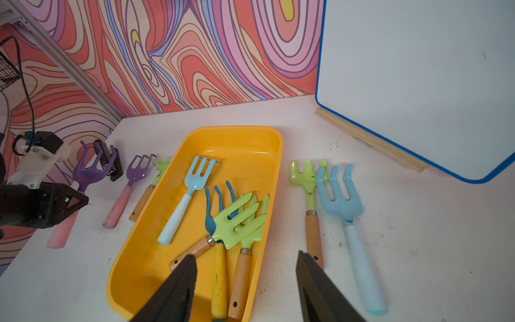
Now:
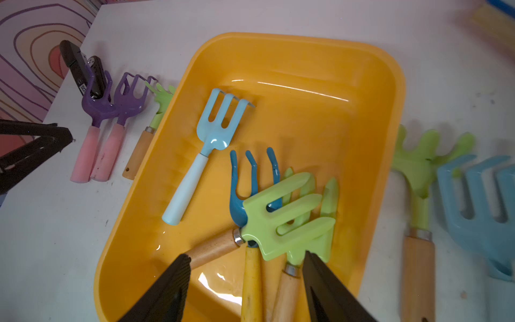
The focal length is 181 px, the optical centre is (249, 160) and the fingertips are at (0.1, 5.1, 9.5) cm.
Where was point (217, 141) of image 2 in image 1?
[197, 186]
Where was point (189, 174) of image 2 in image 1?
[178, 208]
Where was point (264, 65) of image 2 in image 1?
[224, 141]
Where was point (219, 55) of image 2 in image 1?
[199, 138]
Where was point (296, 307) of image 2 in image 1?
[248, 273]
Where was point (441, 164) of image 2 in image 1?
[317, 177]
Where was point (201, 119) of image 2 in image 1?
[187, 173]
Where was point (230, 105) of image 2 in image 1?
[205, 164]
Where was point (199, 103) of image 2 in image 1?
[187, 165]
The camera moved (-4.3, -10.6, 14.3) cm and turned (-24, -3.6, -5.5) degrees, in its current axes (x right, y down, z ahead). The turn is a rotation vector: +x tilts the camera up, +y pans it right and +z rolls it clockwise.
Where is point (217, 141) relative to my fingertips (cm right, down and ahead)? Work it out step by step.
Match in image 1: (197, 186)
Lens distortion: small, but non-square pixels can throw off triangulation
Estimated depth ≈ 25.8 cm
Right of the camera ≈ -4.5 cm
Down from the camera ≈ -2.5 cm
Offset = (right, down, depth) - fingertips = (-4.5, -2.5, 25.8) - (0.1, 5.1, 9.5) = (-4.6, -7.6, 16.3) cm
Between the fingers? no
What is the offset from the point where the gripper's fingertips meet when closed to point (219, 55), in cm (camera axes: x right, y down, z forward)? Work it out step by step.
Match in image 1: (199, 138)
Lens distortion: small
With the camera's turn undone = (199, 138) rotated by (24, 3.6, 5.5) degrees = (211, 48)
Shift in x = 211 - 219 = -8 px, too small to triangulate
Estimated depth ≈ 26.6 cm
Right of the camera ≈ -4.3 cm
Down from the camera ≈ -14.4 cm
Offset = (right, down, depth) - fingertips = (-4.3, -14.4, 26.6) - (0.1, 5.1, 9.5) = (-4.4, -19.5, 17.1) cm
Between the fingers? no
